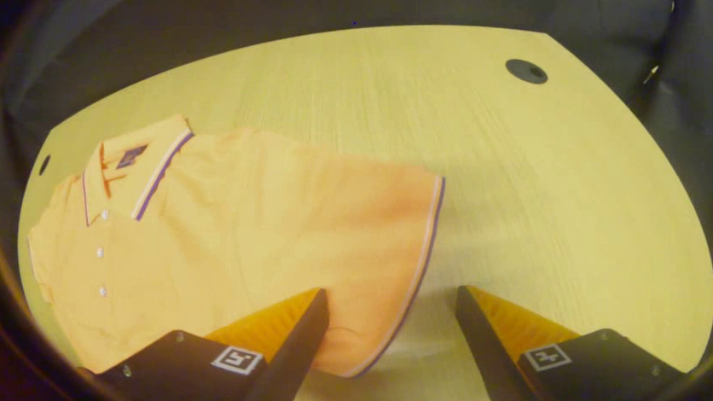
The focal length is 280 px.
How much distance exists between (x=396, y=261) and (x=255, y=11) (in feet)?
1.227

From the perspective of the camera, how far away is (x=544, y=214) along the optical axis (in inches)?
6.07

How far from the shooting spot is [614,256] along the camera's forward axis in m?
0.127

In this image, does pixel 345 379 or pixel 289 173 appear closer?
pixel 345 379

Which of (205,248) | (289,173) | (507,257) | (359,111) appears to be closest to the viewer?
(507,257)

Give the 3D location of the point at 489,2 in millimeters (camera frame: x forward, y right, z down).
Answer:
(254, 181, -318)

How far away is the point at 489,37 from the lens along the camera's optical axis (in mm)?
277

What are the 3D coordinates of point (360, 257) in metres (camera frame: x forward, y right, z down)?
(0.159, 0.002, 0.038)

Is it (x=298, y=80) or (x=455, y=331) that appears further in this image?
(x=298, y=80)

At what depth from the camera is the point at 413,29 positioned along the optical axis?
29.8cm

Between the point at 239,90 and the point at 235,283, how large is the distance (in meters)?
0.225

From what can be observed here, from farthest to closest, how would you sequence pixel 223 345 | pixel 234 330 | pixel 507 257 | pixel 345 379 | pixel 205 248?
pixel 205 248
pixel 507 257
pixel 345 379
pixel 234 330
pixel 223 345

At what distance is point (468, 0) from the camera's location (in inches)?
10.11

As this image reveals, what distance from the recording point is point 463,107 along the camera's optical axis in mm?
212

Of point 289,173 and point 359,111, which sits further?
point 359,111

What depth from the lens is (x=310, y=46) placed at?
0.295 m

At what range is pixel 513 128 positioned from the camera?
0.195 meters

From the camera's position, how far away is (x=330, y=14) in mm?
286

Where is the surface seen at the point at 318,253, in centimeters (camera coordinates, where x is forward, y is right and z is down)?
(16.2, -2.3, 3.7)

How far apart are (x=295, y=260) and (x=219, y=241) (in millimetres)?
59

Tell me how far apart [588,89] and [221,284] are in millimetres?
424

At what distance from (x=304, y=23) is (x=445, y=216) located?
33.7cm

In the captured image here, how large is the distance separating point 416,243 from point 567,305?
0.365 feet
